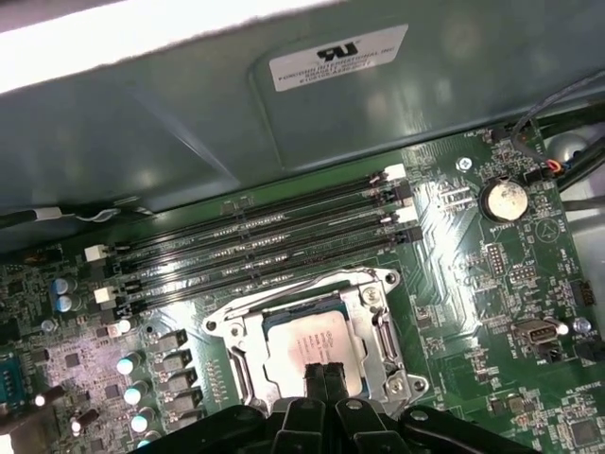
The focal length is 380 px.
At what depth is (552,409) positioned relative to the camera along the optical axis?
0.622 feet

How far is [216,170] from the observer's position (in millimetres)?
157

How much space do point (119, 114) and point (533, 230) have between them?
0.647 ft

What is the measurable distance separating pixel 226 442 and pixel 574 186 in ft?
0.726

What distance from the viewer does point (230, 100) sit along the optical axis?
0.092 metres

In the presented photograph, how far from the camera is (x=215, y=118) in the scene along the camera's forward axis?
0.101m

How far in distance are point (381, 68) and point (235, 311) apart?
0.136 m

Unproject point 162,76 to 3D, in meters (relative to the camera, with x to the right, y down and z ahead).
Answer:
(-0.027, -0.031, 0.073)

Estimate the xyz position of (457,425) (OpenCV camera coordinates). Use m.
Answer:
(0.043, 0.053, 0.101)

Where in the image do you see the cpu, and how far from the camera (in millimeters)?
(301, 342), 185 millimeters

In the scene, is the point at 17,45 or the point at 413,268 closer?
the point at 17,45

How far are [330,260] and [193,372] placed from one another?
0.091 metres

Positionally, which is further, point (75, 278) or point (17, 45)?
point (75, 278)

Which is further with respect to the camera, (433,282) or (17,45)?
(433,282)

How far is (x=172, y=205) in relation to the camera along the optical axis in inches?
7.70

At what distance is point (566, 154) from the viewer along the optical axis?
0.208 meters

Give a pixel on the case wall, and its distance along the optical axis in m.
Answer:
(284,122), 0.118 m

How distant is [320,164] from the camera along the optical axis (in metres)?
0.190

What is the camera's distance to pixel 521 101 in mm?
168
